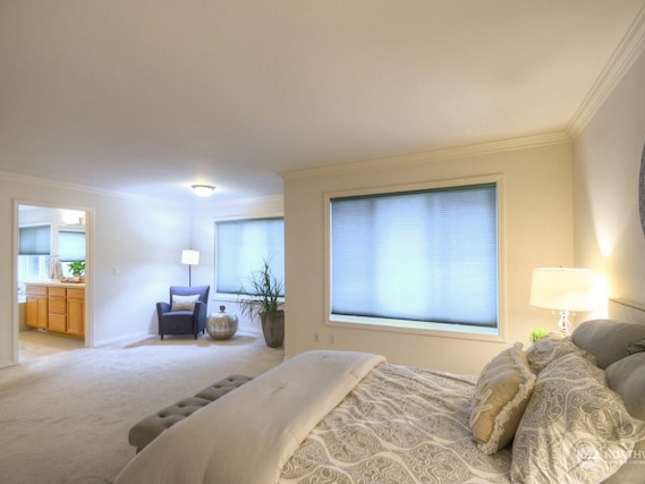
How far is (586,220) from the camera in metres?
2.64

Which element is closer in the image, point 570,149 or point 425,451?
point 425,451

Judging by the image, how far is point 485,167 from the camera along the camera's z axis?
10.9ft

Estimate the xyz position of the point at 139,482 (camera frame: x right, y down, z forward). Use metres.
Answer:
(-0.69, 0.91, 1.25)

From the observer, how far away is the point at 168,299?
21.1 feet

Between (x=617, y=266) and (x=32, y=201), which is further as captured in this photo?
(x=32, y=201)

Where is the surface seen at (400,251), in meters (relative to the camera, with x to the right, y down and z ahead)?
(0.90, 0.10, 3.77)

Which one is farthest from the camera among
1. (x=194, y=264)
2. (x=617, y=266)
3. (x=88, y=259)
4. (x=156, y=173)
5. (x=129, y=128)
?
(x=194, y=264)

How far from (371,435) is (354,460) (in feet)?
0.58

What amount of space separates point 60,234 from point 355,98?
723 cm

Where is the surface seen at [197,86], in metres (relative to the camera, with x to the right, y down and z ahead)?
(-0.81, -1.02, 2.17)

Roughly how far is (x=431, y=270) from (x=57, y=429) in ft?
11.9

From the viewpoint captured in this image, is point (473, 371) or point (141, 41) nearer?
point (141, 41)

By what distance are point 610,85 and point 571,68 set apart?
0.98 ft

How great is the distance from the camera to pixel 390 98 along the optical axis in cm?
234

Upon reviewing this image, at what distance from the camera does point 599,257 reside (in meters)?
2.35

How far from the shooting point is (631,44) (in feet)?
5.53

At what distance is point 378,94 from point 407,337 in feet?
8.29

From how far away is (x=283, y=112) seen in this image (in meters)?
2.56

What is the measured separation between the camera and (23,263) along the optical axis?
724 centimetres

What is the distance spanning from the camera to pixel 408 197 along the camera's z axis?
3.72m

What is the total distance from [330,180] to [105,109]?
240cm

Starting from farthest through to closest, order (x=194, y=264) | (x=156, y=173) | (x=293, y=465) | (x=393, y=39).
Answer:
(x=194, y=264) > (x=156, y=173) > (x=393, y=39) > (x=293, y=465)
